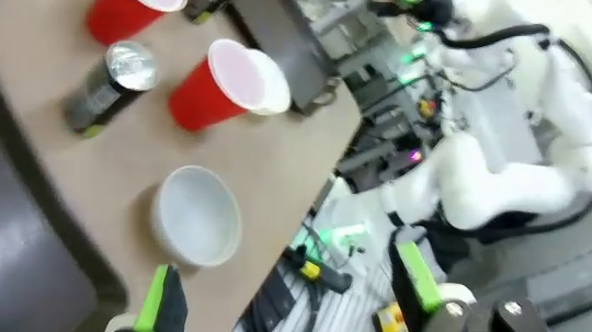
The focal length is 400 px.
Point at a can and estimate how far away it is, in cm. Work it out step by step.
Position in the image: (126, 72)
Edges: (93, 69), (124, 107)
Apparent size = √((124 - 93)² + (107 - 69)²) = 49 px
Physical size ≈ 4.7 cm
Depth = focal length · physical size / apparent size = 400 · 4.7 / 49 = 38.4 cm
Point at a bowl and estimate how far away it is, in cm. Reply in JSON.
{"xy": [194, 218], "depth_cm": 48.5}
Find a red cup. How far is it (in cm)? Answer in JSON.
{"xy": [124, 7], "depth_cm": 43.6}
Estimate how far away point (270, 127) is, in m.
0.774
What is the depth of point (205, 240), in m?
0.480
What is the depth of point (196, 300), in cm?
44.8
